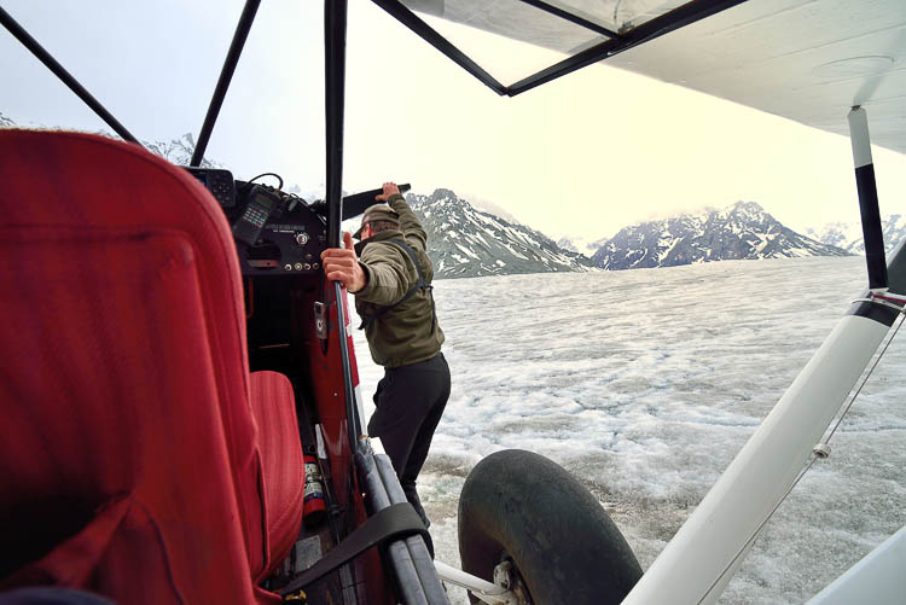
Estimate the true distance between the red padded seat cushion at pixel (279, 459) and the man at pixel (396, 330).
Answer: 1.00 m
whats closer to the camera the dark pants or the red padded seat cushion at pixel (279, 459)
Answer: the red padded seat cushion
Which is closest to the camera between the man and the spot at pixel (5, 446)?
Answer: the spot at pixel (5, 446)
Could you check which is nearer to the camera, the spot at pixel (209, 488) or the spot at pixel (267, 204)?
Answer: the spot at pixel (209, 488)
